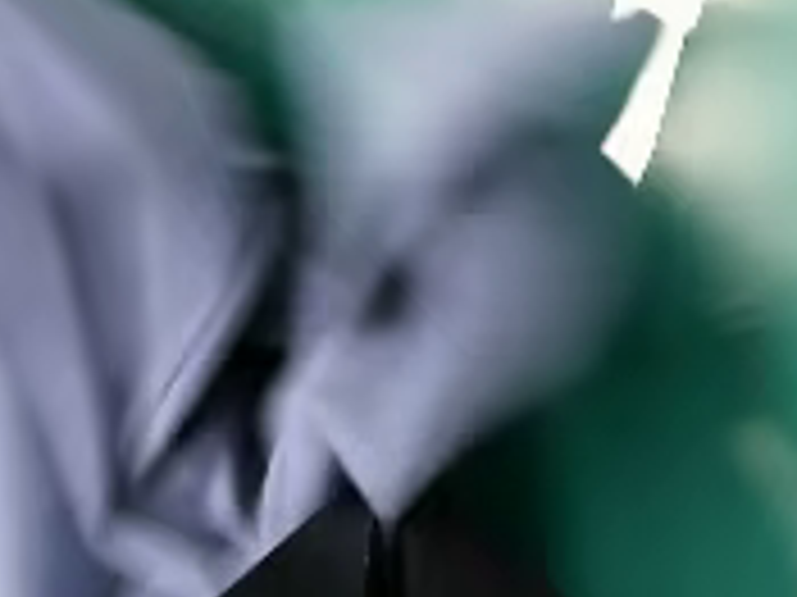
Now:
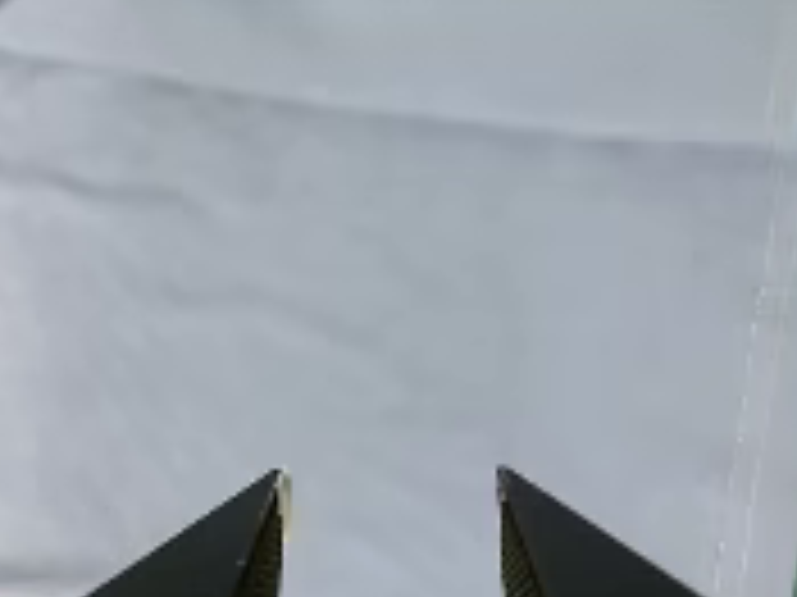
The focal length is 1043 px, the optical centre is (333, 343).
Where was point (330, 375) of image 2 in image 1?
out of view
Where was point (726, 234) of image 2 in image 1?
out of view
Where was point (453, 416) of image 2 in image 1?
out of view
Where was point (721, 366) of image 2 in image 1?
out of view
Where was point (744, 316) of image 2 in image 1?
out of view
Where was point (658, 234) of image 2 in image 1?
out of view
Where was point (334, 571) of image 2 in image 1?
out of view
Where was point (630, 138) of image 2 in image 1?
out of view
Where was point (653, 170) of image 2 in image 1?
out of view
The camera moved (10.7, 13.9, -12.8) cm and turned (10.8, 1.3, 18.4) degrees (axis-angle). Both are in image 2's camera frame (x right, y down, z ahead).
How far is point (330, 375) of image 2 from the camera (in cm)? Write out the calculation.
In image 1: out of view, so can't triangulate
Estimated depth ≈ 34.9 cm
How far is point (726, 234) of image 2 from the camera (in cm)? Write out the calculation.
In image 1: out of view, so can't triangulate
Estimated depth ≈ 28.1 cm
